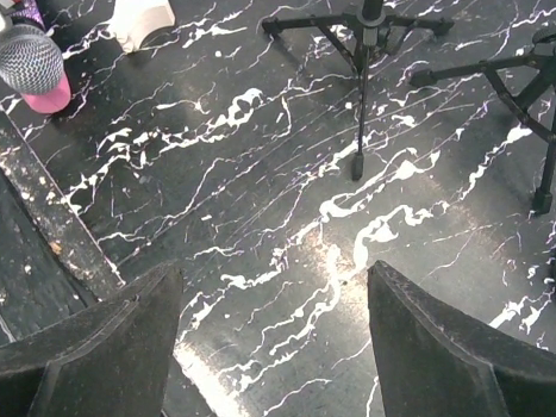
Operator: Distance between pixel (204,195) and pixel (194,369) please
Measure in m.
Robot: 0.147 metres
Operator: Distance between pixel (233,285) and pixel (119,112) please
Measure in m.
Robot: 0.198 metres
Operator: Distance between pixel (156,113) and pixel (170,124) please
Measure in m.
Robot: 0.018 metres
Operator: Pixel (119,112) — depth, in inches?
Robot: 17.4 inches
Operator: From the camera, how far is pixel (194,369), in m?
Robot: 0.379 metres
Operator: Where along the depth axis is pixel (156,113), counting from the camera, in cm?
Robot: 44.0 centimetres
